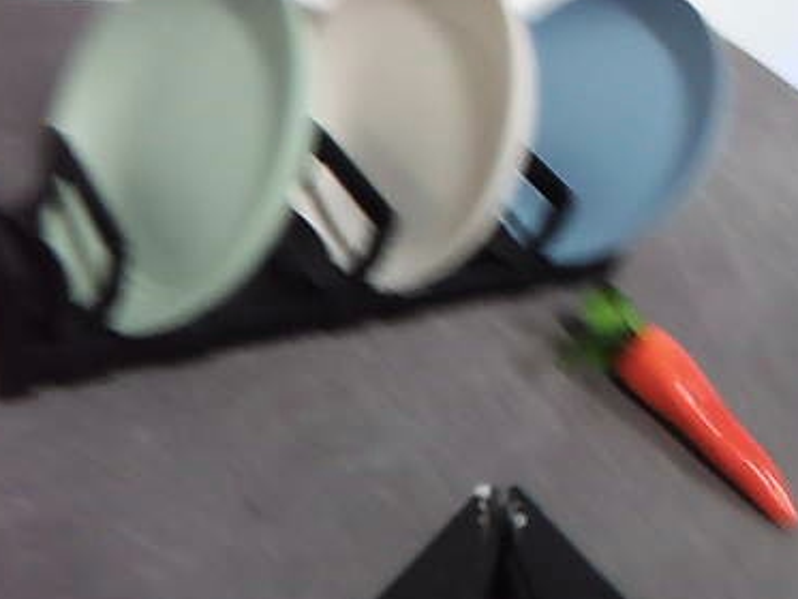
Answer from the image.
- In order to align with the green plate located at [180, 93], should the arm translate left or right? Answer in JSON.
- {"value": "left"}
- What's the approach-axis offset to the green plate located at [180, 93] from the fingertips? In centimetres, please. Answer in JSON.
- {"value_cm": 40.2}
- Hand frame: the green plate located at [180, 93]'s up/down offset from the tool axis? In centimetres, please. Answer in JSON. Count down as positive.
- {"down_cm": -0.7}
